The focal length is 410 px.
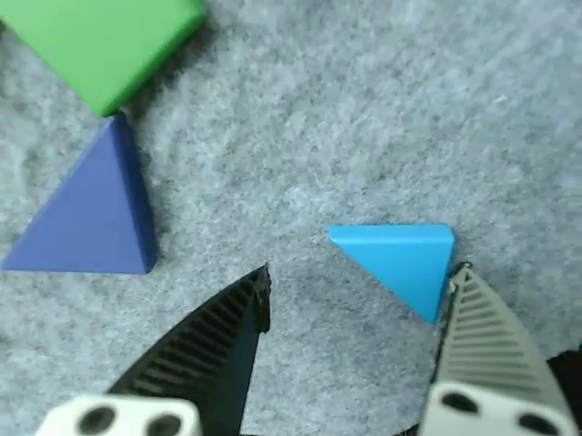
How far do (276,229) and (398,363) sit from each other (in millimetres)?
71

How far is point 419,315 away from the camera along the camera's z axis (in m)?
0.136

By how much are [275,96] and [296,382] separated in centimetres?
10.8

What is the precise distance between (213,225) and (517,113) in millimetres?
86

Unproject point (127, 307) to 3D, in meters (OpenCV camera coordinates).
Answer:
(-0.056, 0.030, 0.141)

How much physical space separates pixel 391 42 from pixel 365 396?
0.127 m

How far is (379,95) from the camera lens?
0.100m

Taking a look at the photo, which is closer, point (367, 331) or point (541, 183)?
point (541, 183)

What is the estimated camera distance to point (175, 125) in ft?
0.348

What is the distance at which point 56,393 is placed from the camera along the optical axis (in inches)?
6.65

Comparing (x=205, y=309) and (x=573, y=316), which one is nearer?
(x=205, y=309)

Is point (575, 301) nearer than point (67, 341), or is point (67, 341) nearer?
point (575, 301)

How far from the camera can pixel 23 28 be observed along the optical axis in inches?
3.44

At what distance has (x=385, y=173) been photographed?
0.362 ft

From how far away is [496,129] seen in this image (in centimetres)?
10.2

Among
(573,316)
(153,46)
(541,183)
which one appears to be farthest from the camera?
(573,316)

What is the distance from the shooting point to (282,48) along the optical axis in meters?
0.095

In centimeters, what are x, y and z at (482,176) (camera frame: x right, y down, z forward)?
(5.1, -1.1, 10.9)

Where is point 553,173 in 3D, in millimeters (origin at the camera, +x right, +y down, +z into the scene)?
(68, -12, 107)

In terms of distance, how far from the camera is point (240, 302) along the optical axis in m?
0.112

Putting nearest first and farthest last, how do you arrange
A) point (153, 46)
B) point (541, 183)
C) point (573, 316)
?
point (153, 46) → point (541, 183) → point (573, 316)

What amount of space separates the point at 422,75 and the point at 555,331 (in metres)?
0.099

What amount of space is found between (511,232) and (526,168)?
0.066ft
